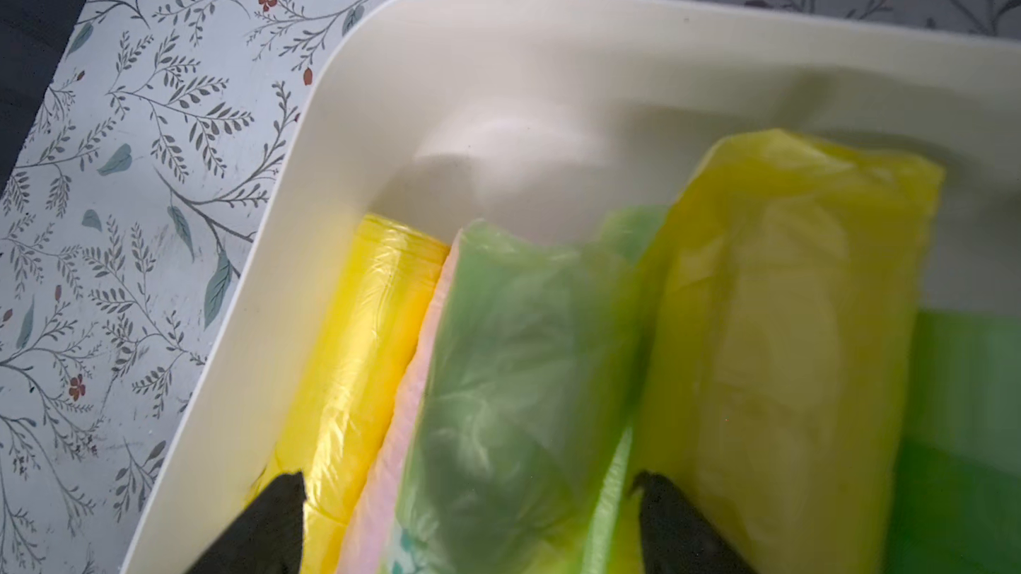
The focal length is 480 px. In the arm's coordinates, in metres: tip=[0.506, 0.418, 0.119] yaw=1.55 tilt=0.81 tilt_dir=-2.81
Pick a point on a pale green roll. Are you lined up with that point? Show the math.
Pale green roll: pixel (510, 402)
Spot straight below the gripper: (485, 499)
Gap right in the picture ≈ 0.006 m
Gap up in the picture ≈ 0.018 m
Picture right, in the arm's axes = (cos(yaw), sin(yaw)) = (cos(1.55), sin(1.55)) = (0.021, 1.000)
Picture up, in the arm's axes = (-sin(yaw), cos(yaw)) = (-1.000, 0.021)
Move = gap right × picture right + gap up × picture up = 0.006 × (0.021, 1.000) + 0.018 × (-1.000, 0.021) = (-0.018, 0.006) m
New position = tip + move = (0.506, 0.418) + (-0.018, 0.006) = (0.488, 0.424) m
Length of the move = √((-0.018)² + 0.006²) = 0.019 m
Lined up (within 0.02 m)? 0.019 < 0.02, so yes
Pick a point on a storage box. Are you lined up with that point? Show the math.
Storage box: pixel (481, 37)
Spot straight below the gripper: (485, 499)
Gap right in the picture ≈ -0.012 m
Gap up in the picture ≈ 0.129 m
Picture right, in the arm's axes = (cos(yaw), sin(yaw)) = (cos(1.55), sin(1.55)) = (0.021, 1.000)
Picture up, in the arm's axes = (-sin(yaw), cos(yaw)) = (-1.000, 0.021)
Move = gap right × picture right + gap up × picture up = -0.012 × (0.021, 1.000) + 0.129 × (-1.000, 0.021) = (-0.129, -0.009) m
New position = tip + move = (0.506, 0.418) + (-0.129, -0.009) = (0.377, 0.409) m
Length of the move = √((-0.129)² + (-0.009)²) = 0.129 m
Lined up (within 0.02 m)? 0.129 ≥ 0.02, so no
